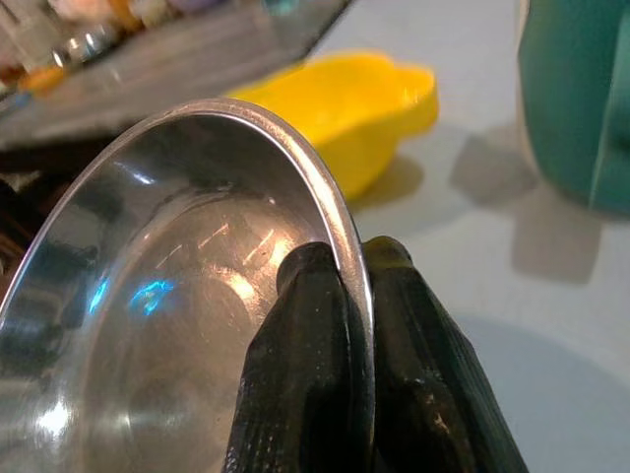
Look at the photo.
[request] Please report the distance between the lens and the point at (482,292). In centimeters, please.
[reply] 14.8 centimeters
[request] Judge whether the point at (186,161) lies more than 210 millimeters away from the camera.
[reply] no
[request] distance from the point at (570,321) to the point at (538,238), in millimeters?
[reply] 37 millimeters
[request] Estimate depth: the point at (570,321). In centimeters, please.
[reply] 12.9 centimeters
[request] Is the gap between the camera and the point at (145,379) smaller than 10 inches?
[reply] yes
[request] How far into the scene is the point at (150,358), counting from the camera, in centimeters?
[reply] 15.1 centimeters
